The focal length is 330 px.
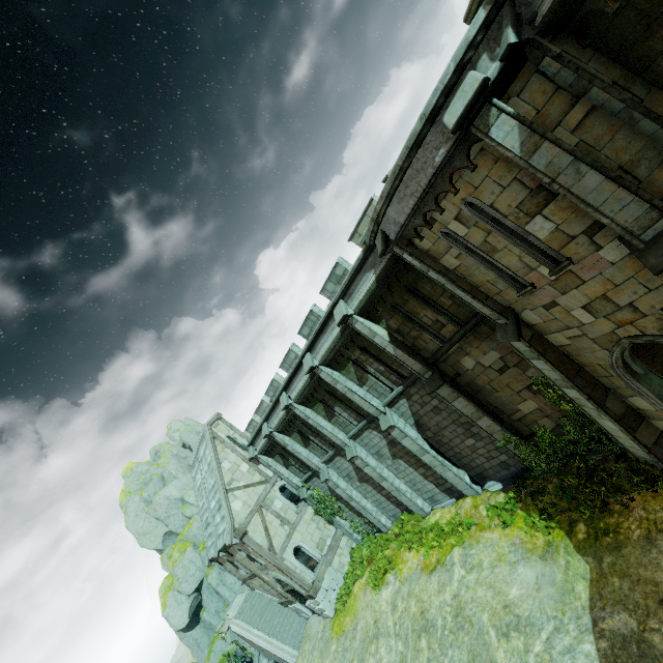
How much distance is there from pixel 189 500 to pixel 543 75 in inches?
1544

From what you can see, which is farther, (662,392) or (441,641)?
(441,641)

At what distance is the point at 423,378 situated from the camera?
1328 cm

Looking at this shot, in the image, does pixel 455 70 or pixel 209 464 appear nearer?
pixel 455 70

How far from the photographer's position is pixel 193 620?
29.9m

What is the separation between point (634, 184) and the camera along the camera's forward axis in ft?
18.5

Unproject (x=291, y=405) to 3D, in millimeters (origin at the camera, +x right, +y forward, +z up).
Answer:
(-2173, 18062, -4036)

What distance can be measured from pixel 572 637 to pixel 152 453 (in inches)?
2002

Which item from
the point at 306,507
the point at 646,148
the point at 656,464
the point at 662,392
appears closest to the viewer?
the point at 646,148

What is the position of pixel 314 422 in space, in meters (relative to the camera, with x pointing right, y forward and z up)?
(-0.93, 18.00, -4.92)

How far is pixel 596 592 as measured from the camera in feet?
28.0

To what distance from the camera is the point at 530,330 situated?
9.11 meters

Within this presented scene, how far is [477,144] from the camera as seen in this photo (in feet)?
21.4

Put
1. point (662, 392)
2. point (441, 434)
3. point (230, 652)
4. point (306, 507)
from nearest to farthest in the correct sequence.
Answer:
point (662, 392)
point (441, 434)
point (306, 507)
point (230, 652)

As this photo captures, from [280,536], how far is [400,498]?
877cm

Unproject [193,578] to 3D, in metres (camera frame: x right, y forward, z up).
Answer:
(-12.45, 29.84, -22.24)

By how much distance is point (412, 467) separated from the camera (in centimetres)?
1666

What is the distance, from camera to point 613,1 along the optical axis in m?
4.74

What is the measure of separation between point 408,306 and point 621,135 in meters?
7.41

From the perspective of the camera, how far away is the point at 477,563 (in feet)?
40.0

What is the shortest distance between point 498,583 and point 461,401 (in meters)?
5.94

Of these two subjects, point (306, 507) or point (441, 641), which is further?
point (306, 507)

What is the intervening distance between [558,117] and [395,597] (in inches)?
724
